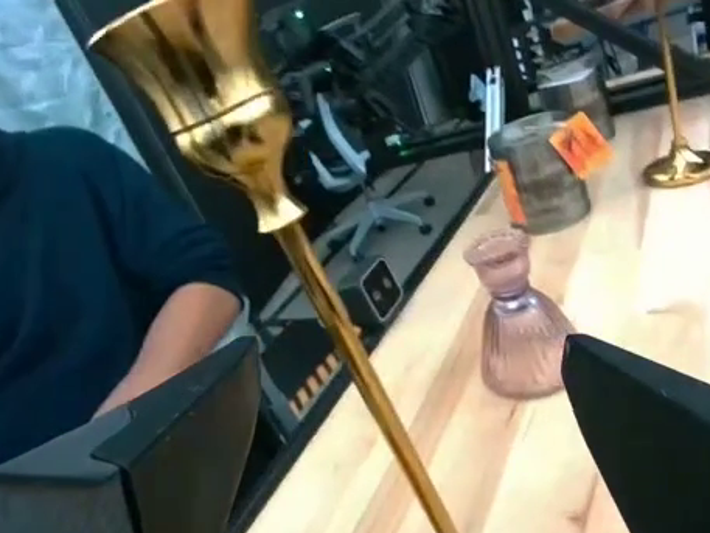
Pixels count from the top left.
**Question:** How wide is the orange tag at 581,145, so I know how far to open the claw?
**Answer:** To fit around the orange tag at 581,145, the fingers should spread 3.7 centimetres.

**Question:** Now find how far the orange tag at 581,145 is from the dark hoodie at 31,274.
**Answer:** From the dark hoodie at 31,274 to the orange tag at 581,145 it is 64.3 centimetres.

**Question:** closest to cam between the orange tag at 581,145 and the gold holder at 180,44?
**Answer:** Between the orange tag at 581,145 and the gold holder at 180,44, the one closer to the camera is the gold holder.

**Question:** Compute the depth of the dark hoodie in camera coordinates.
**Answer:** Looking through the camera, the dark hoodie is about 62.3 centimetres away.

